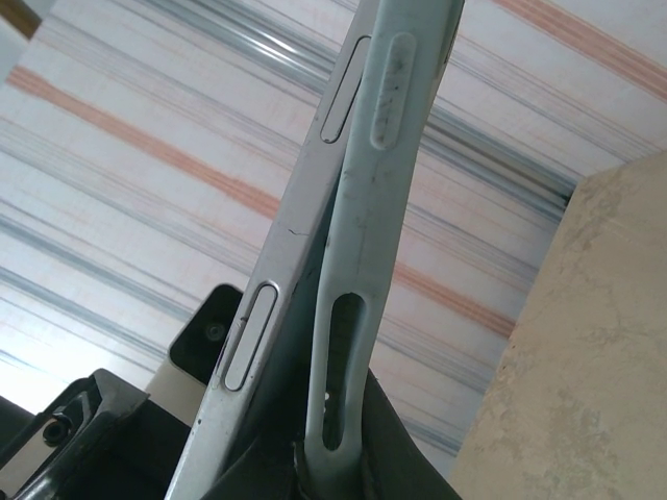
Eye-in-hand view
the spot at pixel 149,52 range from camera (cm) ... 70
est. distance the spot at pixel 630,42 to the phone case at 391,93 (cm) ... 49
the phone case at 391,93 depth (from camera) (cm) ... 6
